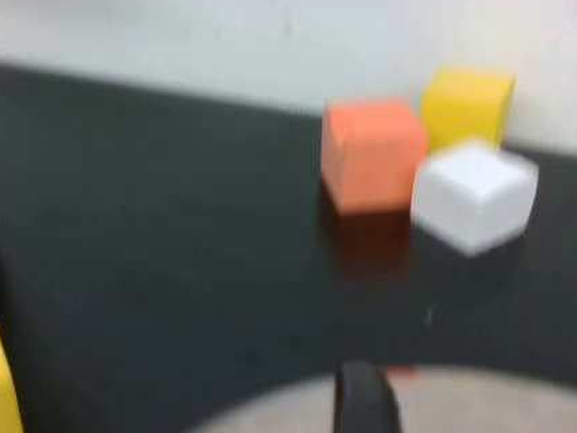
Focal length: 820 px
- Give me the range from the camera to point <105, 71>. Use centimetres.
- 50 cm from the camera.
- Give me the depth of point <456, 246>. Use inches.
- 14 in or so.
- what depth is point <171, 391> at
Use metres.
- Approximately 0.27 m.
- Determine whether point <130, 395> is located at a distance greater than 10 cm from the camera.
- yes
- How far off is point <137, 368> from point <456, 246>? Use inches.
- About 6 in apart.
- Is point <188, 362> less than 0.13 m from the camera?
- no
